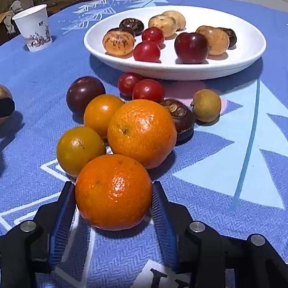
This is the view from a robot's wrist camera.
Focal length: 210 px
Query: The mandarin @ (x=113, y=191) width?
Result: roughly 4 cm
Query: Tell me how far into the scene the mandarin @ (x=113, y=191) sits, measured from the camera.
Result: The depth is 10 cm.
